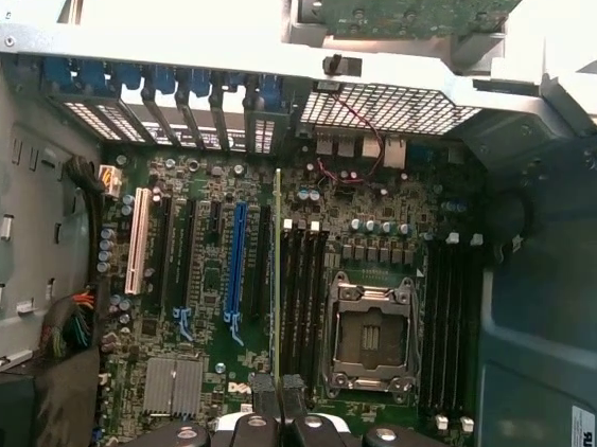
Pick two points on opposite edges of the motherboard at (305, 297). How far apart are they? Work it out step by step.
Real size ≈ 30.6 cm
Edge pixels: (110, 298), (477, 297)
Size in pixels = √((477 − 110)² + (298 − 297)²) = 367 px
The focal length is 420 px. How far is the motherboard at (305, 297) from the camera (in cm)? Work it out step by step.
Depth = focal length × real size / size in pixels = 420 × 30.6 / 367 = 35.0 cm
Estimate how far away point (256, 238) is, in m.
0.352
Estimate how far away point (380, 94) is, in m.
0.257
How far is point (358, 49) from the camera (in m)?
0.379
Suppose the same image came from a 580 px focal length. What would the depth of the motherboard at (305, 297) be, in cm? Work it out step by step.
Depth = focal length × real size / size in pixels = 580 × 30.6 / 367 = 48.4 cm
